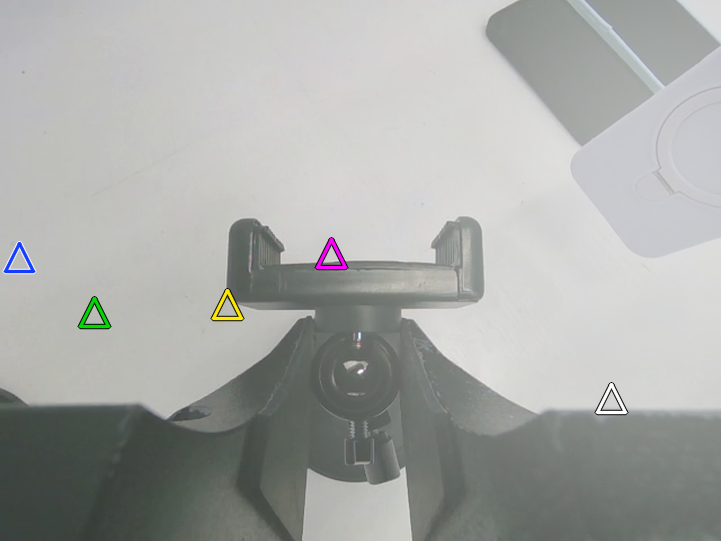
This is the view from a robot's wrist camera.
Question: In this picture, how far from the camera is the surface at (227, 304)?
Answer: 316 mm.

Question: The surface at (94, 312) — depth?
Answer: 313 mm.

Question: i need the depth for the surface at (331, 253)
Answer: 328 mm.

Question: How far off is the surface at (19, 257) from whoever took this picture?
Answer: 324 mm.

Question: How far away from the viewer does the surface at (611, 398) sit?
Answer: 300 mm.

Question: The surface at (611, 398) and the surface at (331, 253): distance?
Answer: 219 mm.

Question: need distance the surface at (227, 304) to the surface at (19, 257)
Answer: 162 mm.

